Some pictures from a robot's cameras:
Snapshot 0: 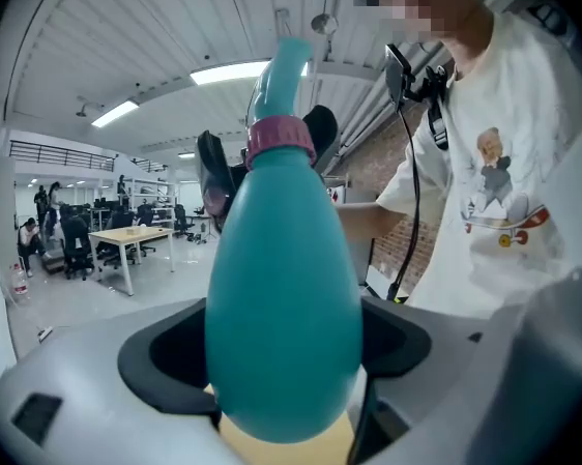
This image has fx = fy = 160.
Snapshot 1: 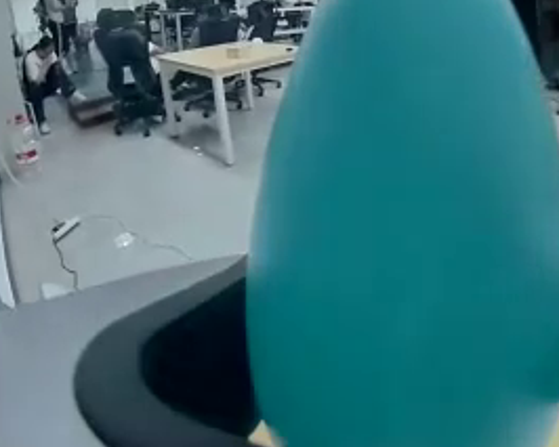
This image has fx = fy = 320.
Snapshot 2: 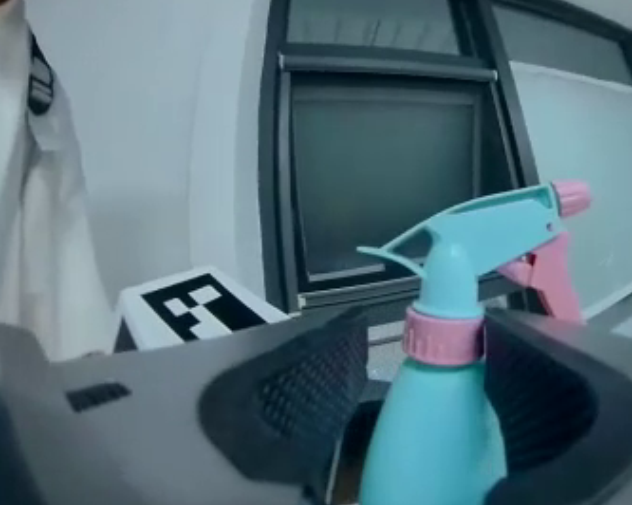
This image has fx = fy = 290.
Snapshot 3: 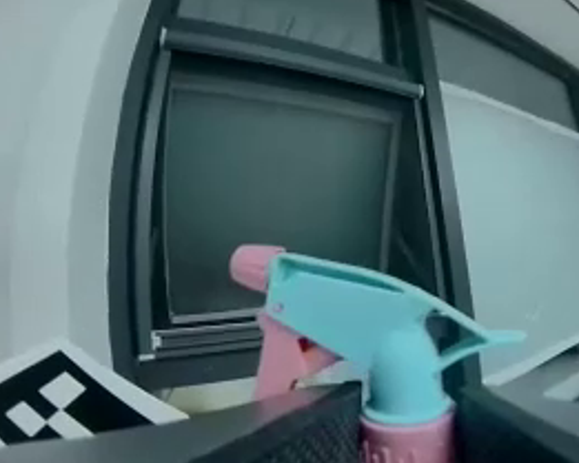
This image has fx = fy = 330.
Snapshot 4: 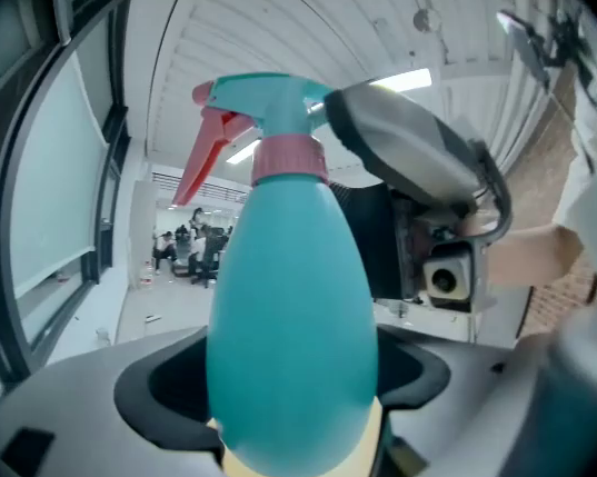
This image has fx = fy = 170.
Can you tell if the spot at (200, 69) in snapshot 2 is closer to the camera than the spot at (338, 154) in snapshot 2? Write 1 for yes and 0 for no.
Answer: 1
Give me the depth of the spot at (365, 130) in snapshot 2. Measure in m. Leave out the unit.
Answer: 1.03
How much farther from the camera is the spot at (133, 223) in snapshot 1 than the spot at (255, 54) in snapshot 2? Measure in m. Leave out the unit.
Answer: 1.50
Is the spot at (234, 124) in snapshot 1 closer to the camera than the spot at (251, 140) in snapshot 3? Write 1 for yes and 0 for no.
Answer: 0
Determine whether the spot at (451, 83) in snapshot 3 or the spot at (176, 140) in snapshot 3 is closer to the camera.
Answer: spot at (176, 140) in snapshot 3
